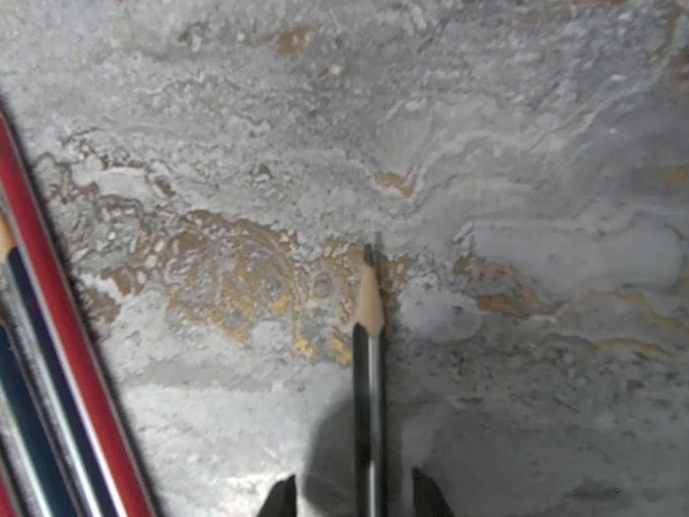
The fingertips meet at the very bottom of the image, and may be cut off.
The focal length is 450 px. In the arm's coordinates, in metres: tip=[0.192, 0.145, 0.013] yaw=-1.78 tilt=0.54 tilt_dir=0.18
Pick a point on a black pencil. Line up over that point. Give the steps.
Black pencil: at (370, 416)
Going straight down, the gripper lands at: (371, 493)
Error right in the image ≈ -0.001 m
Error up in the image ≈ 0.017 m
Image right, in the arm's axes = (cos(yaw), sin(yaw)) = (cos(-1.78), sin(-1.78)) = (-0.208, -0.978)
Image up, in the arm's axes = (-sin(yaw), cos(yaw)) = (0.978, -0.208)
Move = error right × image right + error up × image up = -0.001 × (-0.208, -0.978) + 0.017 × (0.978, -0.208) = (0.017, -0.003) m
New position = tip + move = (0.192, 0.145) + (0.017, -0.003) = (0.209, 0.142) m
Length of the move = √(0.017² + (-0.003)²) = 0.017 m
Lined up to begin with (within 0.02 m)? 0.017 < 0.02, so yes
